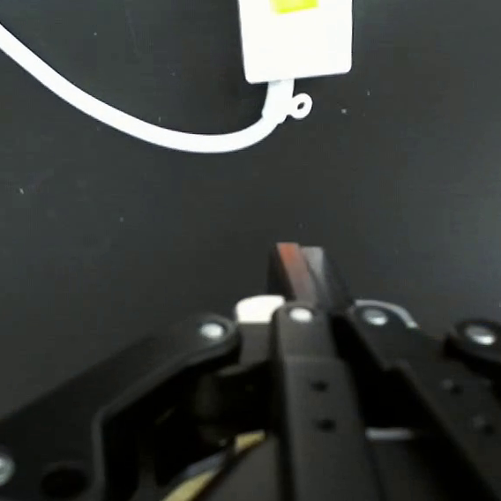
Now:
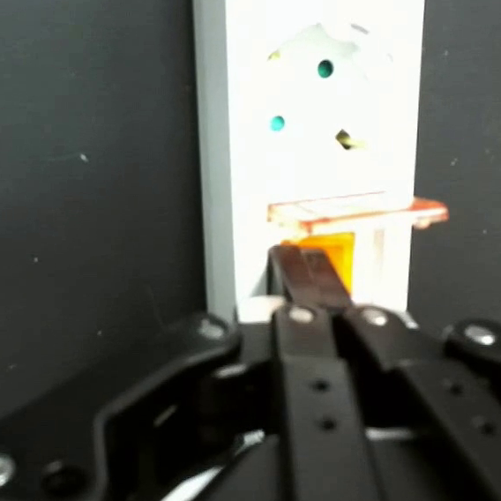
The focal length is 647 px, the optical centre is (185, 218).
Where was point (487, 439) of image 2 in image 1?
on the gripper
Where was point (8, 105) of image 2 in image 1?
out of view
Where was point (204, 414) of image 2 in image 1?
on the gripper
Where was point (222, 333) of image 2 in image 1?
on the gripper
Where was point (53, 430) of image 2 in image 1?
on the gripper
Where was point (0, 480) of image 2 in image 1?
on the gripper
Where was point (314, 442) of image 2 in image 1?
on the gripper
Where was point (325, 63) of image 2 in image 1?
out of view
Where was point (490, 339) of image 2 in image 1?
on the gripper
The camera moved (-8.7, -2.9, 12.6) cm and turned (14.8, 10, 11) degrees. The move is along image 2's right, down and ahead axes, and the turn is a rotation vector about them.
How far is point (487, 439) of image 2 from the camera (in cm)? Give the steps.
In image 1: it moves with the camera, so can't triangulate
Depth: about 8.6 cm
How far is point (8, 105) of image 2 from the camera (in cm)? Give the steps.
In image 1: out of view, so can't triangulate
Depth: about 18.1 cm
